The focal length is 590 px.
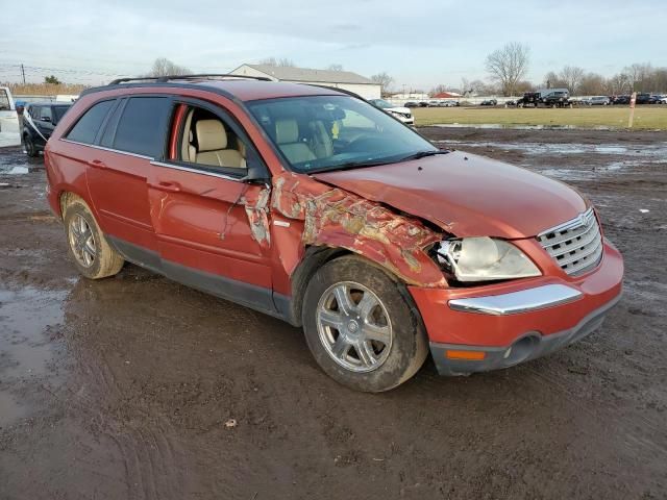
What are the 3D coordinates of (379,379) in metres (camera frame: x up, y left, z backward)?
(-0.73, -0.26, -3.32)

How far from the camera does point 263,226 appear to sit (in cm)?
368

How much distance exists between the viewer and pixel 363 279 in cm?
323

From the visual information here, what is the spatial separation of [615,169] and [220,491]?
12.6 metres

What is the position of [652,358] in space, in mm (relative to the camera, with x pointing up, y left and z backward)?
(-705, -2068, -3812)

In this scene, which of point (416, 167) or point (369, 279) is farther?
point (416, 167)

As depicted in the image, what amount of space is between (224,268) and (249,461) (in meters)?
1.50

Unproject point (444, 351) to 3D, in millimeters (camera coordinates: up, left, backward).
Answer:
(-521, -569, -3021)

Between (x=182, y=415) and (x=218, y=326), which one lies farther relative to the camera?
(x=218, y=326)

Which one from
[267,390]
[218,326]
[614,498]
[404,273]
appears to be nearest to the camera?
[614,498]

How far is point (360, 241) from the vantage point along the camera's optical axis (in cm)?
317

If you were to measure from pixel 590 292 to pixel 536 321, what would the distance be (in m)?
0.50

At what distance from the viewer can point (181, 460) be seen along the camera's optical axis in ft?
9.51

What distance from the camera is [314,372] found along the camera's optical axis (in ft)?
12.3

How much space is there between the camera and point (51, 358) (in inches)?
160

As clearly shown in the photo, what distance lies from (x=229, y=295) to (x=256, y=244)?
1.87 ft

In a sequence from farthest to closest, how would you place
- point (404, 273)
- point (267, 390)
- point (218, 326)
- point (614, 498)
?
point (218, 326), point (267, 390), point (404, 273), point (614, 498)

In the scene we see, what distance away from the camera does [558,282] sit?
3100mm

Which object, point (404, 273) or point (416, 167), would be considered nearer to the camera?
point (404, 273)

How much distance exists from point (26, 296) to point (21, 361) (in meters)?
1.50

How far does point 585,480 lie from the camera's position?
2.67m

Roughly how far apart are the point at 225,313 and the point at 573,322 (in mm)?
2724

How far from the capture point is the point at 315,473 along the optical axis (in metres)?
2.78
